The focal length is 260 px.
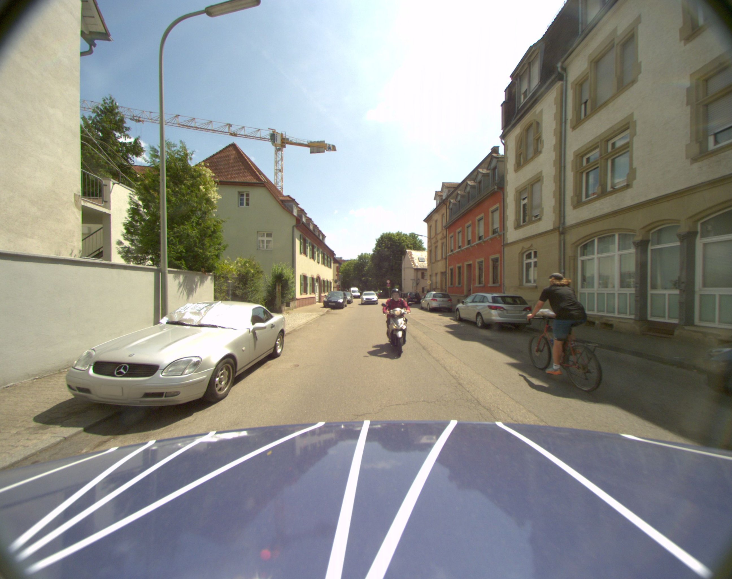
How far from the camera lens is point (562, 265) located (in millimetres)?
11216

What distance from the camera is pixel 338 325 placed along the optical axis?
40.9ft

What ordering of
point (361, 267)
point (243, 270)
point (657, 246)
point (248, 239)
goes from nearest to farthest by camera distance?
point (657, 246) < point (243, 270) < point (248, 239) < point (361, 267)

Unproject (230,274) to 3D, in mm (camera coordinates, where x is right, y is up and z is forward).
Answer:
(-5432, 687, 10200)

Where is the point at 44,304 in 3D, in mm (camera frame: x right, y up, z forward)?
(-5282, -192, 4204)

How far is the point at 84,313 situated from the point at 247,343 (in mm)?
3279

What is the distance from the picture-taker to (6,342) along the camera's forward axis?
12.3 feet

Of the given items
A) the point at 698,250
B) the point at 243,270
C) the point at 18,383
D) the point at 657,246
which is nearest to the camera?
the point at 18,383

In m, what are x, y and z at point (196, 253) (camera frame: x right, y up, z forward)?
(-5.21, 1.19, 7.85)

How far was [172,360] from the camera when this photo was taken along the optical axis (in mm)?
3360

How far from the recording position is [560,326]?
14.2 feet

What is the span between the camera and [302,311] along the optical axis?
61.9ft

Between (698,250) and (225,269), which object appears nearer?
(698,250)

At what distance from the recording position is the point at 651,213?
7793mm

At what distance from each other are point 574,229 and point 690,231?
377cm

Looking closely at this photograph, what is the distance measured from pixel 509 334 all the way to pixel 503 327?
858mm

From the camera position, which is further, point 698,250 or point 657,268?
point 657,268

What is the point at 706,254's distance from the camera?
6.82 meters

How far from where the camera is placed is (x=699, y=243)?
6.86 metres

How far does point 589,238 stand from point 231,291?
14.6 m

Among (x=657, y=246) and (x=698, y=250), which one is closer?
(x=698, y=250)

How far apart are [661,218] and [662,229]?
315 mm

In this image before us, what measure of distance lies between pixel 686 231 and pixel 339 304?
18518 mm
